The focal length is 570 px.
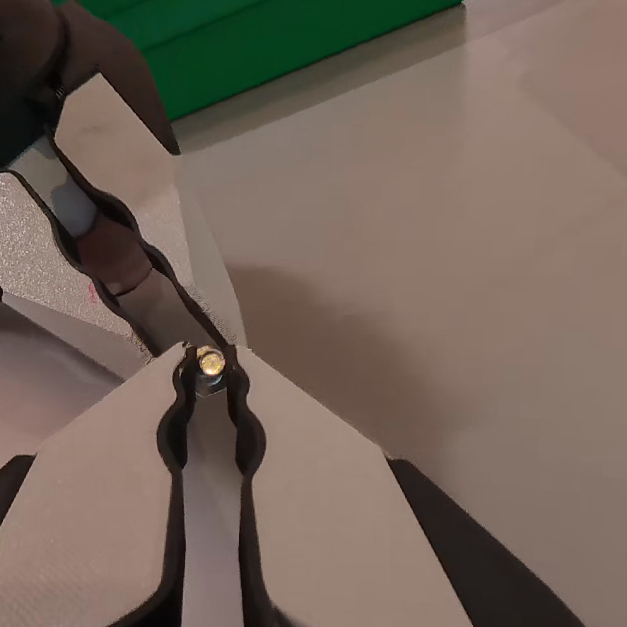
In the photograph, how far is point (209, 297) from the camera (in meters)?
0.16

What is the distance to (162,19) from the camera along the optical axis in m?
0.36

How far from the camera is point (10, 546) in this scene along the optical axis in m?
0.07

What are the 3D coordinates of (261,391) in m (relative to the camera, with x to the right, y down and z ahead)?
(-0.011, 0.016, 0.112)

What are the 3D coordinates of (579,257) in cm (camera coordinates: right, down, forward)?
(11.2, -2.0, 28.5)

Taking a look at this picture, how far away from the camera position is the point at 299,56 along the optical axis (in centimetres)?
42.3

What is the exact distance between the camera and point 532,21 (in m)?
0.42

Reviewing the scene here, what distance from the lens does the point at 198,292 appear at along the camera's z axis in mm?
155

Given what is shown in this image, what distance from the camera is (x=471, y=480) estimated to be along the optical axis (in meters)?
0.22

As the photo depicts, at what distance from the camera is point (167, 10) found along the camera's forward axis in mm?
361

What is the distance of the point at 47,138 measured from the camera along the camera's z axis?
0.19 m
